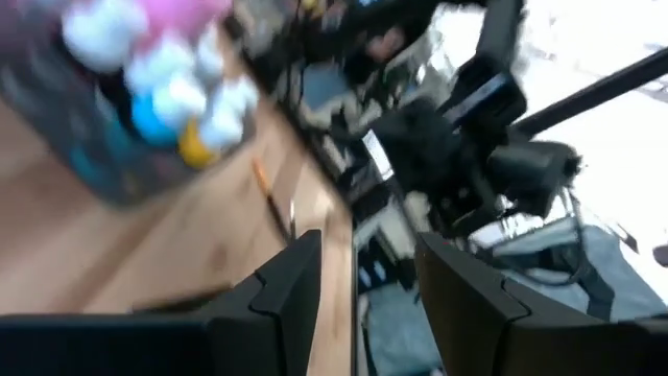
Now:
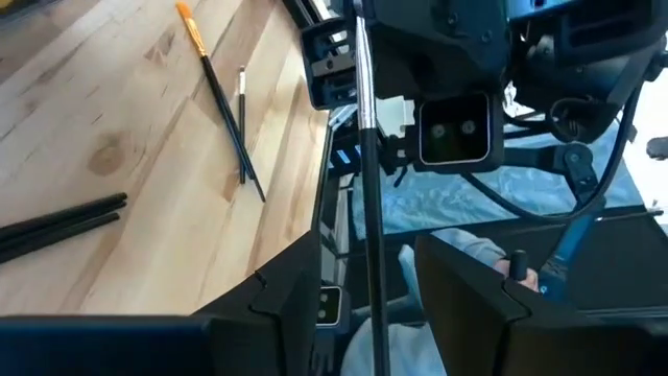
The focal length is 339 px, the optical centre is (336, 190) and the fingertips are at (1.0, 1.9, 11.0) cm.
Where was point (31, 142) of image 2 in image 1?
[183, 246]
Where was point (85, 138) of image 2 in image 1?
[207, 246]
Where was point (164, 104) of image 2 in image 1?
[247, 225]
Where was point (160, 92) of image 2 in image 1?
[244, 217]
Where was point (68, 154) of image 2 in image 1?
[199, 254]
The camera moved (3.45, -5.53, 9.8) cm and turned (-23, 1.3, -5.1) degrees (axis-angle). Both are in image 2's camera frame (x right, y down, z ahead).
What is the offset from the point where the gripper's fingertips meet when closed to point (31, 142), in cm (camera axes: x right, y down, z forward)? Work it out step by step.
Match in image 1: (183, 246)
Lens distortion: small
With the camera's turn undone = (183, 246) rotated by (23, -1.3, 5.1) degrees = (172, 93)
Shift in x = 172 - 31 = 141 px
Pixels from centre = 172 - 336 = -164 px
Depth = (focal length * move right - pixels from centre * move ahead) / shift = (339 * 3.45 - (-164) * 9.8) / 141 = (1169.55 - (-1607.2)) / 141 = 2776.75 / 141 = 19.7 cm
Right of the camera ~ -17.9 cm
Down from the camera ~ -2.8 cm
Offset = (right, down, depth) - fingertips = (-17.9, -2.8, 19.7) - (1.0, 1.9, 11.0) = (-18.9, -4.7, 8.7) cm
Between the fingers? no
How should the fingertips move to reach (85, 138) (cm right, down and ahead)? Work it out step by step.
Match in image 1: (207, 246)
Lens distortion: small
With the camera's turn undone = (207, 246) rotated by (23, -1.3, 5.1) degrees = (197, 95)
Shift in x = 197 - 85 = 112 px
Pixels from centre = 197 - 336 = -139 px
Depth = (focal length * move right - pixels from centre * move ahead) / shift = (339 * 3.45 - (-139) * 9.8) / 112 = (1169.55 - (-1362.2)) / 112 = 2531.75 / 112 = 22.6 cm
Right of the camera ~ -17.0 cm
Down from the camera ~ -3.5 cm
Offset = (right, down, depth) - fingertips = (-17.0, -3.5, 22.6) - (1.0, 1.9, 11.0) = (-18.0, -5.4, 11.6) cm
Between the fingers? no
